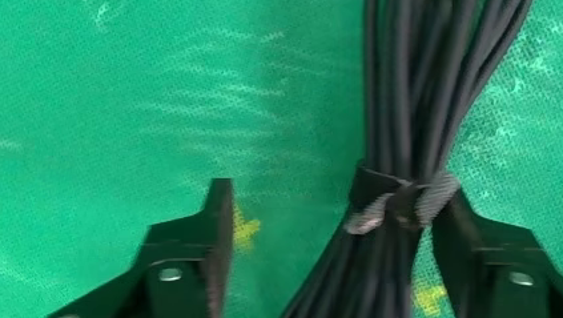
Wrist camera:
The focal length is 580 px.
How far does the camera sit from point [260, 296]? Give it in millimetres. 194 millimeters
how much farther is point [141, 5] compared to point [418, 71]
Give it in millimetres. 24 millimeters
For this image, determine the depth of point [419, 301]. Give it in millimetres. 187 millimeters
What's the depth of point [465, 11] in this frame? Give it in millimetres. 147 millimeters
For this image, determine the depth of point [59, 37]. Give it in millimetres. 186 millimeters
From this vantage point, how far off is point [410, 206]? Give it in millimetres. 156 millimeters
